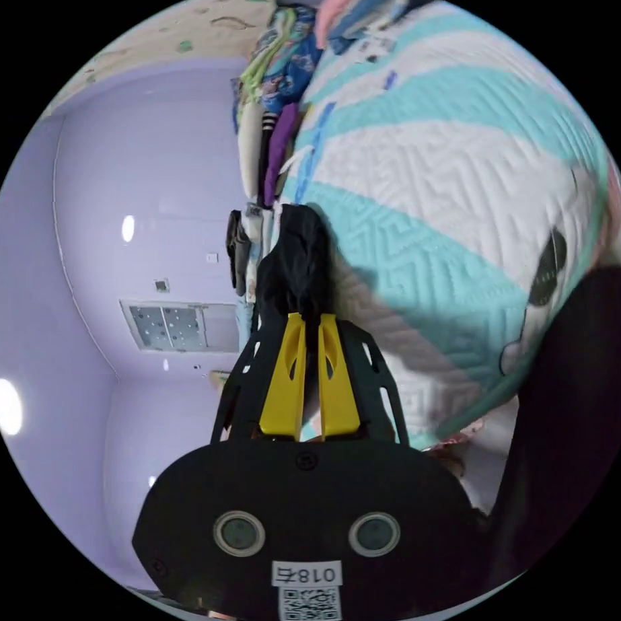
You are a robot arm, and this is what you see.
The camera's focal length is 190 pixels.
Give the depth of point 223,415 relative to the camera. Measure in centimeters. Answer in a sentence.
Point 223,415 lies at roughly 6.2 cm from the camera.
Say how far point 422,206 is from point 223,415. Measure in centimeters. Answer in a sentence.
The actual distance between point 422,206 and point 223,415 is close to 15.3 cm.
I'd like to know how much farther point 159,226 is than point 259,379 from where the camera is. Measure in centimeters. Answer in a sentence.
The range offset of point 159,226 beyond point 259,379 is 112.1 cm.
